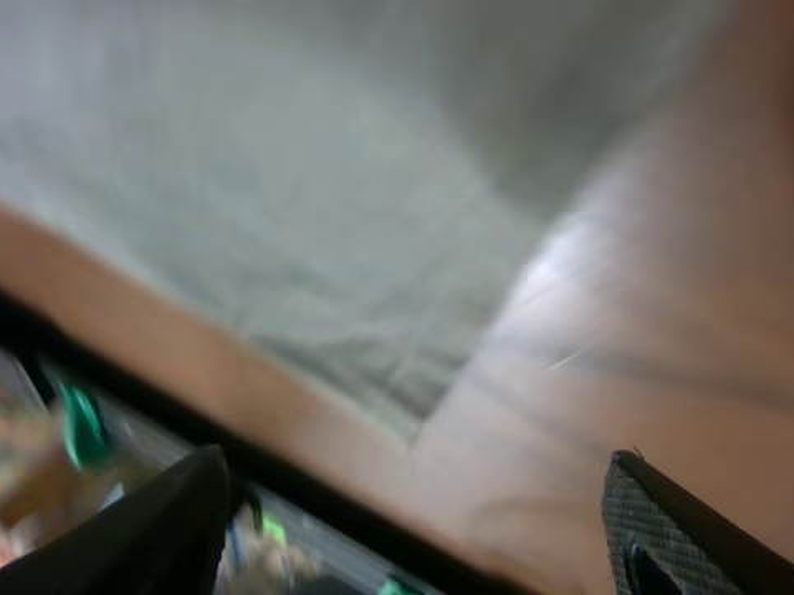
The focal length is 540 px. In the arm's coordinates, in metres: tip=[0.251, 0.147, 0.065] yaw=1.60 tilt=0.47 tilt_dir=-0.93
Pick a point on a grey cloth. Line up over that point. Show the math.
Grey cloth: pixel (313, 157)
Spot straight below the gripper: (527, 249)
Offset right in the picture ≈ -0.070 m
Offset up in the picture ≈ 0.014 m
Picture right, in the arm's axes = (cos(yaw), sin(yaw)) = (cos(1.60), sin(1.60)) = (-0.029, 1.000)
Picture up, in the arm's axes = (-sin(yaw), cos(yaw)) = (-1.000, -0.029)
Move = offset right × picture right + offset up × picture up = -0.070 × (-0.029, 1.000) + 0.014 × (-1.000, -0.029) = (-0.012, -0.070) m
Goal = tip + move = (0.251, 0.147) + (-0.012, -0.070) = (0.239, 0.077) m
Distance to move = √((-0.012)² + (-0.070)²) = 0.071 m
Lined up already (within 0.02 m)? 0.071 ≥ 0.02, so no
